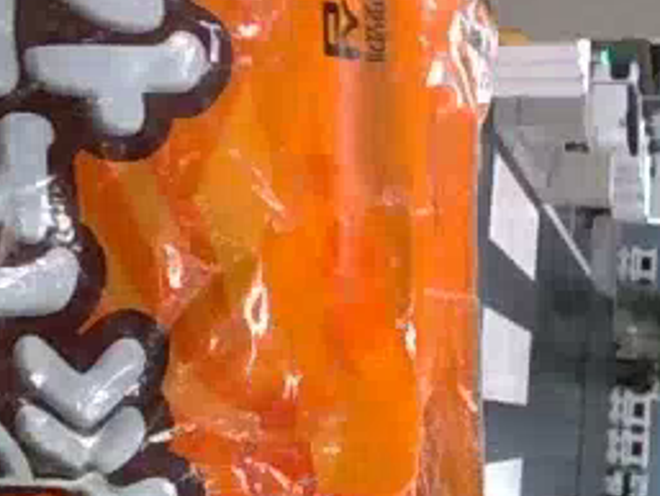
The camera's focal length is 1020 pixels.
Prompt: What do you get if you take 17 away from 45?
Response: Twenty-eight

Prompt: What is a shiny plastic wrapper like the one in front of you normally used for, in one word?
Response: Packaging

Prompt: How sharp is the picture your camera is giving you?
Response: It's rather blurry and low in detail, with bright glare spots on the shiny plastic.

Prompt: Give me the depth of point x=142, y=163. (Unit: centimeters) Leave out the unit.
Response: 17.9

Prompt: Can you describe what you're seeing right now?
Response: A shiny, crinkled orange plastic package with chunky pale lettering outlined in dark brown fills most of the view, with a blurry grey and white background on the right.

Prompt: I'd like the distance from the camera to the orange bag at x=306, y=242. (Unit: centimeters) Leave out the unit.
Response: 18.8

